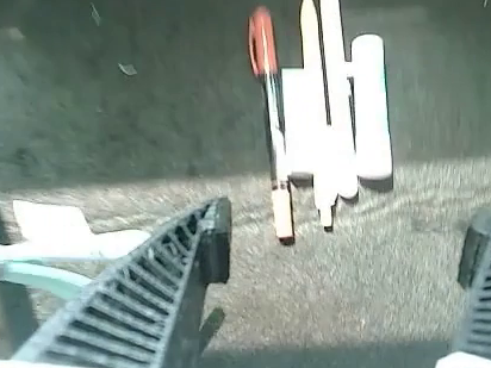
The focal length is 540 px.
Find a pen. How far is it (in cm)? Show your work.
Pixel: (262, 50)
Opposite edges: (256, 9), (290, 242)
Size in pixels = sqrt((290 - 256)^2 + (242 - 9)^2) = 235 px
Physical size: about 13.9 cm
Depth = focal length * physical size / size in pixels = 540 * 13.9 / 235 = 31.9 cm
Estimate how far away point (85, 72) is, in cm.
30.9
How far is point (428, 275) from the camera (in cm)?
28.2
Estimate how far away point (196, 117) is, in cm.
30.3
